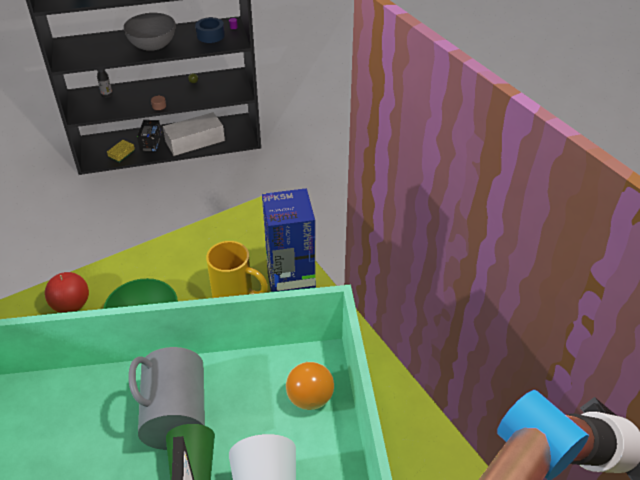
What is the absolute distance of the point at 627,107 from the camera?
3.247 meters

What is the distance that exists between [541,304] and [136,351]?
2.089 ft

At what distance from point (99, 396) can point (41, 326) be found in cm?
13.9

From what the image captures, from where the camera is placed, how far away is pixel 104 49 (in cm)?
270.0

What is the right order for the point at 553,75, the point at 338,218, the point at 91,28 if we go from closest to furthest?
the point at 338,218 < the point at 553,75 < the point at 91,28

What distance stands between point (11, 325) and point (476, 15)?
3.306 m

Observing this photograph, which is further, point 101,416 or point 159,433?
point 101,416

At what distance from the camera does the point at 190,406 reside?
1.011 meters

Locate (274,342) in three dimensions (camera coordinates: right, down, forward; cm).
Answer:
(-7.3, 16.4, 117.7)

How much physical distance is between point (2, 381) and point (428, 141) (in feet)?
2.580

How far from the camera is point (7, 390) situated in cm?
112.3

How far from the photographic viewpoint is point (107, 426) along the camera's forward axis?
107.9cm

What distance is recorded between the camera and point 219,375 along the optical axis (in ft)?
3.748

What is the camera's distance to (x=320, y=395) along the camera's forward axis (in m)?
1.058

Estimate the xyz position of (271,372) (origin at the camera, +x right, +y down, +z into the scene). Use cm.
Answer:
(-7.6, 20.7, 114.6)

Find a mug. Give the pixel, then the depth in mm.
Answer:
[233,278], 1189 mm

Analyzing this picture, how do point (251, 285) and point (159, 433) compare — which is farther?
point (251, 285)

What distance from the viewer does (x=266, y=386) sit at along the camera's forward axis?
3.702ft
